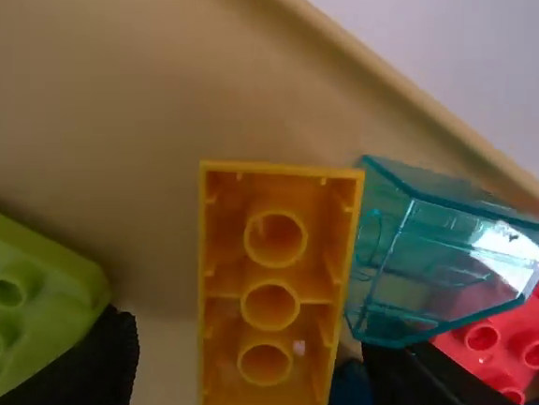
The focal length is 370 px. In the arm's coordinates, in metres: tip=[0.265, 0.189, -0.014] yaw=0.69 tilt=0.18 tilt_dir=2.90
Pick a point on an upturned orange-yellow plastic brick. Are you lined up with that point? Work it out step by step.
Upturned orange-yellow plastic brick: at (270, 258)
Going straight down, the gripper lands at: (249, 330)
Error right in the image ~ 0.006 m
Error up in the image ~ 0.028 m
Image right, in the arm's axes = (cos(yaw), sin(yaw)) = (cos(0.69), sin(0.69)) = (0.771, 0.637)
Image up, in the arm's axes = (-sin(yaw), cos(yaw)) = (-0.637, 0.771)
Move = error right * image right + error up * image up = 0.006 * (0.771, 0.637) + 0.028 * (-0.637, 0.771) = (-0.013, 0.025) m
Goal = tip + move = (0.265, 0.189) + (-0.013, 0.025) = (0.252, 0.214) m
Length of the move = sqrt((-0.013)**2 + 0.025**2) = 0.028 m
Lined up (within 0.02 m)? 0.028 >= 0.02, so no
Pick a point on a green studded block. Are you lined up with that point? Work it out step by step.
Green studded block: at (43, 260)
Going straight down, the gripper lands at: (249, 330)
Error right in the image ~ -0.046 m
Error up in the image ~ 0.023 m
Image right, in the arm's axes = (cos(yaw), sin(yaw)) = (cos(0.69), sin(0.69)) = (0.771, 0.637)
Image up, in the arm's axes = (-sin(yaw), cos(yaw)) = (-0.637, 0.771)
Move = error right * image right + error up * image up = -0.046 * (0.771, 0.637) + 0.023 * (-0.637, 0.771) = (-0.050, -0.012) m
Goal = tip + move = (0.265, 0.189) + (-0.050, -0.012) = (0.215, 0.177) m
Length of the move = sqrt((-0.050)**2 + (-0.012)**2) = 0.051 m
Lined up (within 0.02 m)? 0.051 >= 0.02, so no
